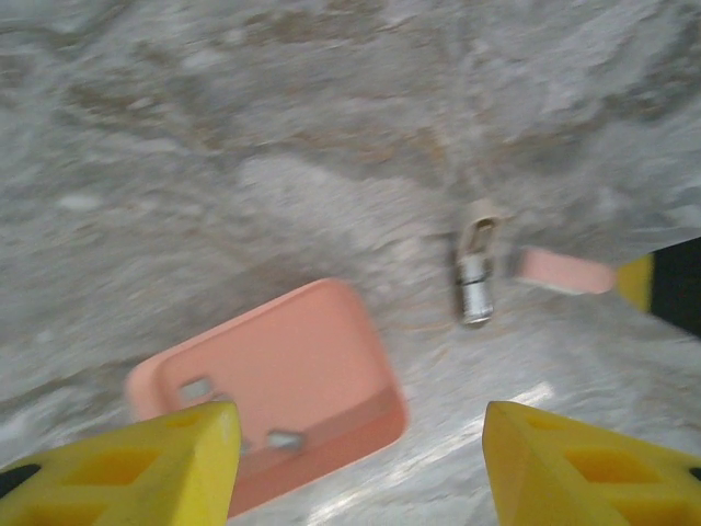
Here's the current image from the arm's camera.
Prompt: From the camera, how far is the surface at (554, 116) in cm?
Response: 35.3 centimetres

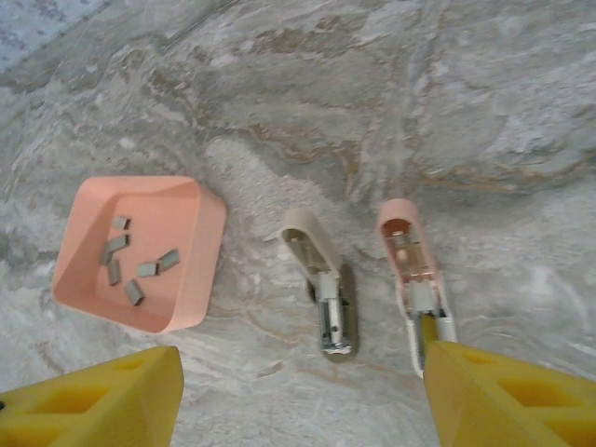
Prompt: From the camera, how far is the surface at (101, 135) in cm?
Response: 46.9 centimetres

